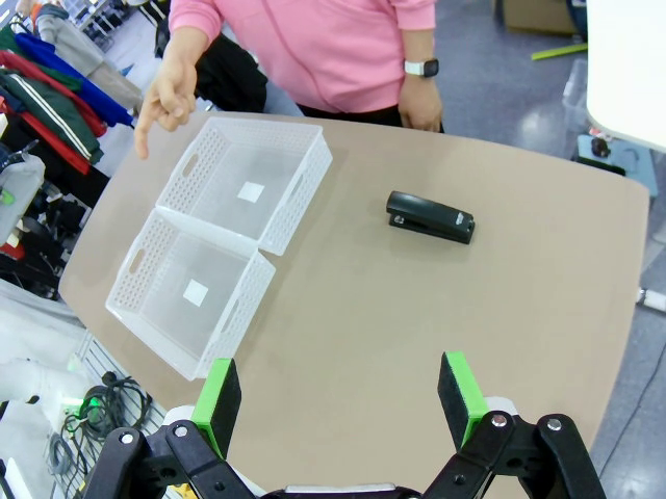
Q1. Can you tell if point [227, 128] is closer to the camera than point [619, 413]? Return a boolean.
A1. True

Q2. Which sits further from the lens, point [306, 242] or point [419, 282]?
A2. Point [306, 242] is further away.

Q3. How far is point [292, 346] from me, looking through this camera?
A3. About 20.6 inches.

